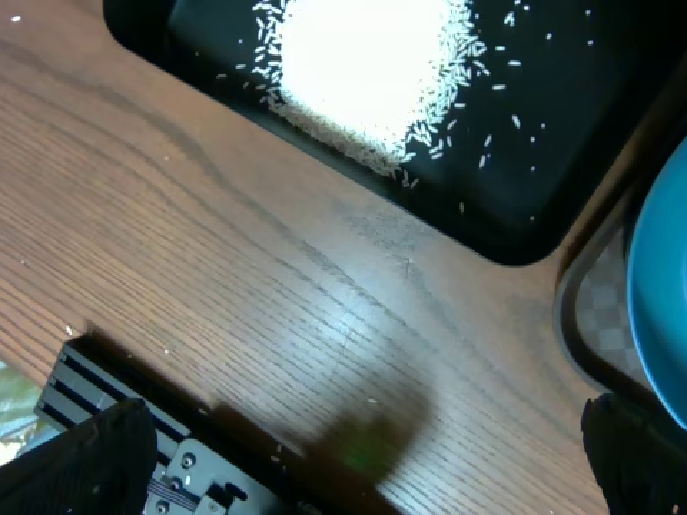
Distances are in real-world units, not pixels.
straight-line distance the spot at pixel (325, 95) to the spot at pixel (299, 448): 221 millimeters
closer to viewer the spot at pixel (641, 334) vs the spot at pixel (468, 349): The spot at pixel (641, 334)
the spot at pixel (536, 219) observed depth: 248 millimeters
